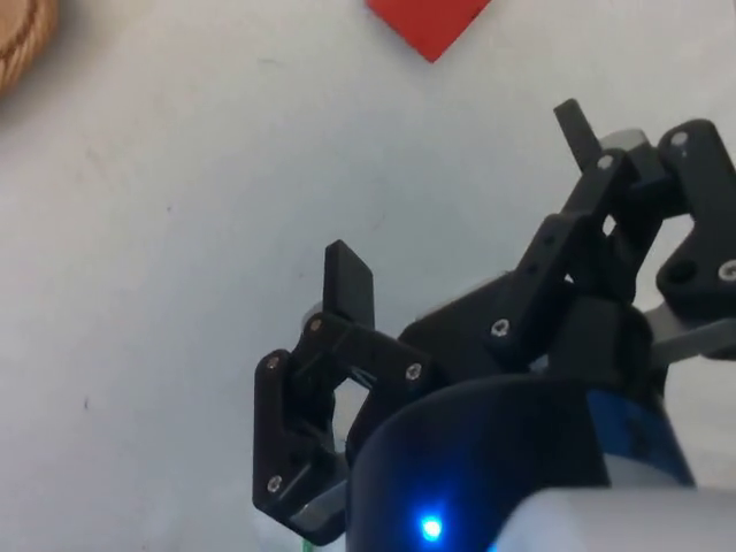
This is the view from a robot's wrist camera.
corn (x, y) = no corn in this image
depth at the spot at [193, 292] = 526 millimetres
